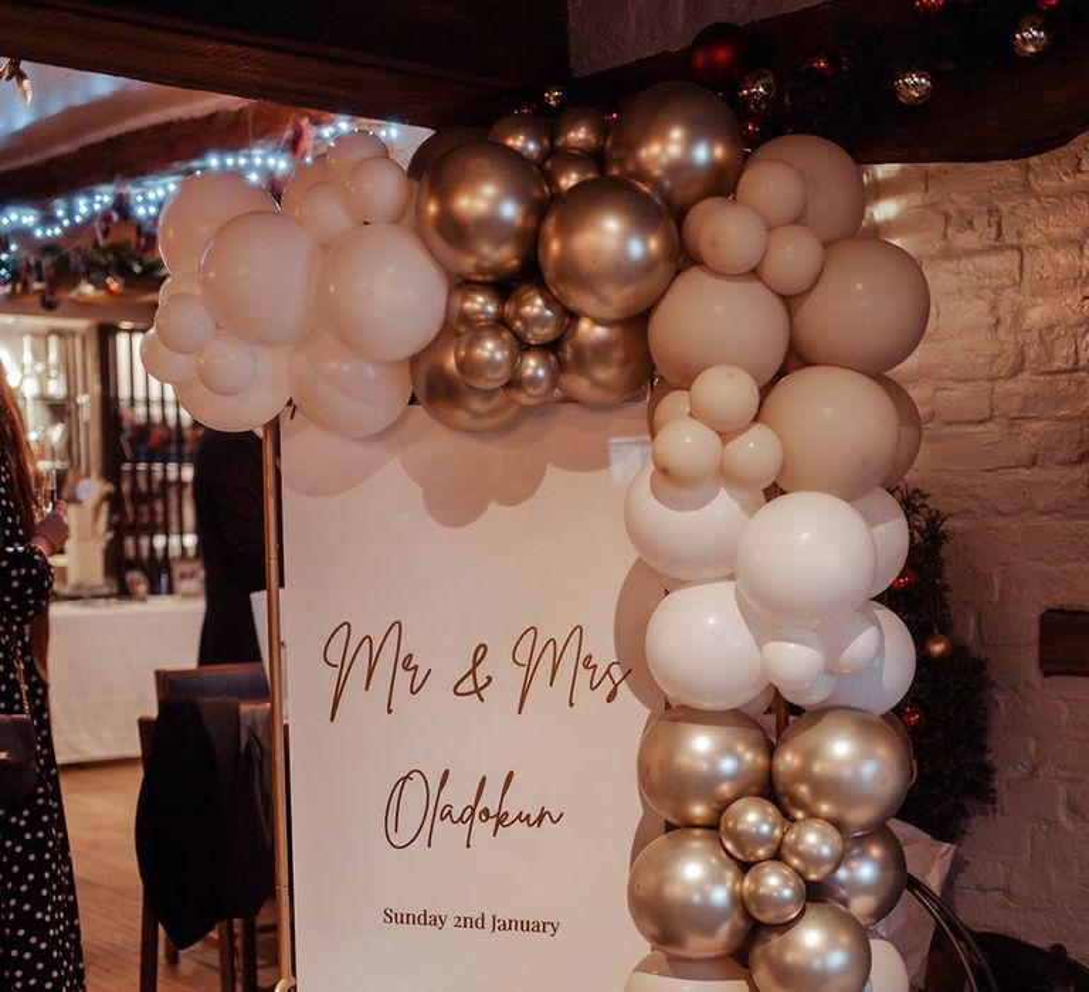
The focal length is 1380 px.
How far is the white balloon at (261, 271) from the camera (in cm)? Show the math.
Endpoints: (261, 210), (261, 345)
Actual span ≈ 18.7 cm
Apparent span = 345 - 210 = 135 px
Depth = focal length * actual span / apparent span = 1380 * 18.7 / 135 = 191.2 cm
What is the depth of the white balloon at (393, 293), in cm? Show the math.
Endpoints: (385, 223), (385, 363)
Actual span ≈ 18.9 cm
Apparent span = 363 - 223 = 140 px
Depth = focal length * actual span / apparent span = 1380 * 18.9 / 140 = 186.3 cm
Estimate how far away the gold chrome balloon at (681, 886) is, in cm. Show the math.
Endpoints: (691, 828), (691, 960)
Actual span ≈ 16.6 cm
Apparent span = 960 - 828 = 132 px
Depth = focal length * actual span / apparent span = 1380 * 16.6 / 132 = 173.5 cm
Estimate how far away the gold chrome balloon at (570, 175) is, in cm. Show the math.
Endpoints: (547, 183), (593, 160)
Actual span ≈ 7.1 cm
Apparent span = sqrt((593 - 547)^2 + (183 - 160)^2) = 51 px
Depth = focal length * actual span / apparent span = 1380 * 7.1 / 51 = 192.1 cm
